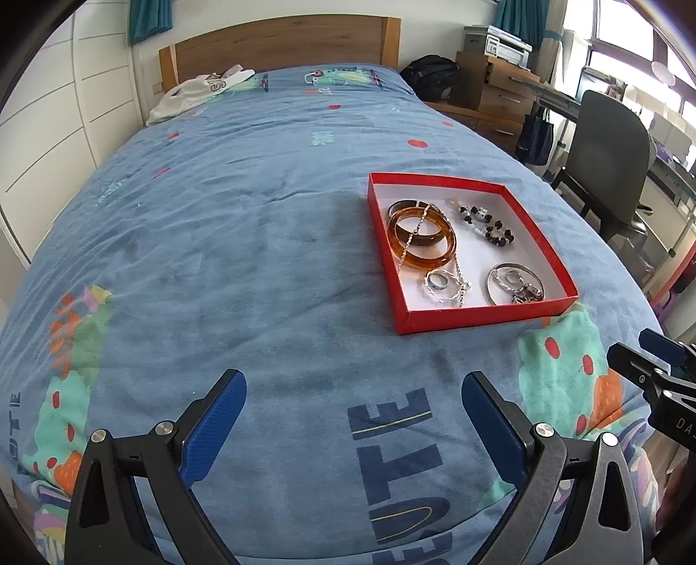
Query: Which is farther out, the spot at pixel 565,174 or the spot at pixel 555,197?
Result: The farther one is the spot at pixel 565,174.
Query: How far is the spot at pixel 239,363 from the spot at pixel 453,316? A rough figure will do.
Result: Around 173 mm.
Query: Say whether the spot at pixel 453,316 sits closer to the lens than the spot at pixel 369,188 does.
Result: Yes
